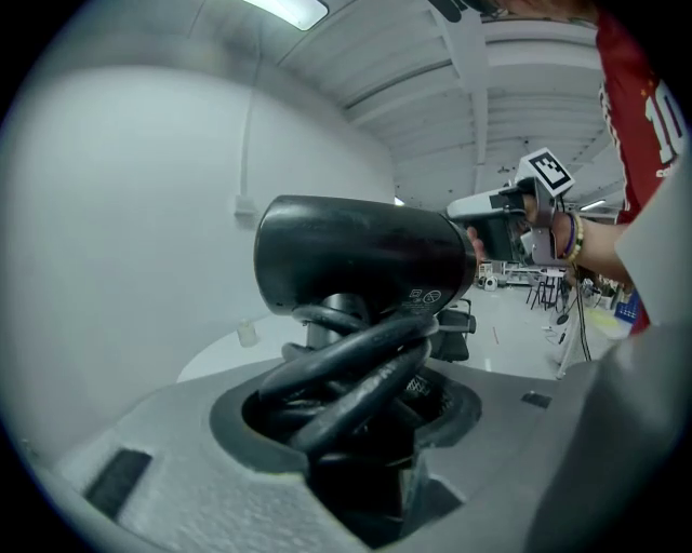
Locate a black hair dryer with one point. If something is missing from the image, reply none. column 357, row 255
Would you say the spot at pixel column 202, row 322 lies more than 100 centimetres from where the camera is? No
What depth would a depth sensor at the camera report for the spot at pixel column 284, row 302? In this image, the depth of the spot at pixel column 284, row 302 is roughly 10.2 centimetres.
